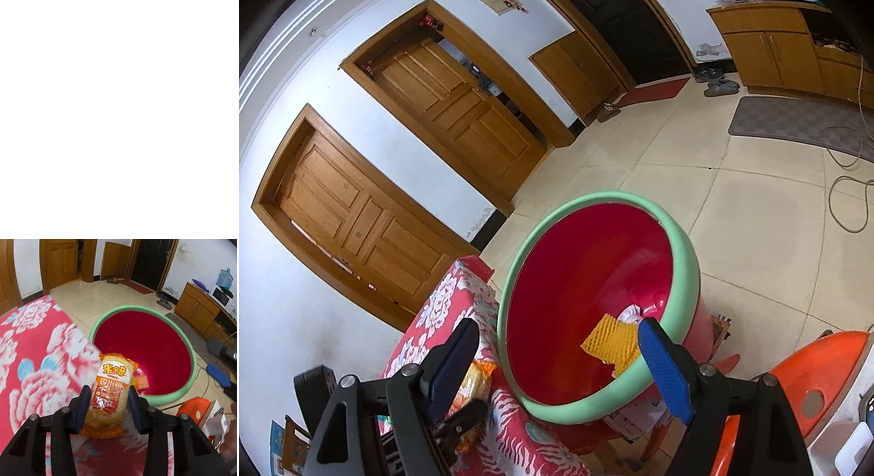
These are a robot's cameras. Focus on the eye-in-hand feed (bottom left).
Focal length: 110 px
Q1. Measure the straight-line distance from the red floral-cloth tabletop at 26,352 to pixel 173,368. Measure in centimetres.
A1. ~34.7 cm

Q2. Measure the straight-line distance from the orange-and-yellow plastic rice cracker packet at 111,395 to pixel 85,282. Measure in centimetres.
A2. ~228.3 cm

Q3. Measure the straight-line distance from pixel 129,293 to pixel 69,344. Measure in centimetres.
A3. ~183.3 cm

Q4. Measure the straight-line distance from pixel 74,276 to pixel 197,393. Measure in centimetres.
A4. ~268.4 cm

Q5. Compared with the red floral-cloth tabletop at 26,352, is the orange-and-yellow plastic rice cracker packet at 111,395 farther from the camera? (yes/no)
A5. No.

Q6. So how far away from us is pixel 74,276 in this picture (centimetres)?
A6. Its depth is about 169.9 cm.

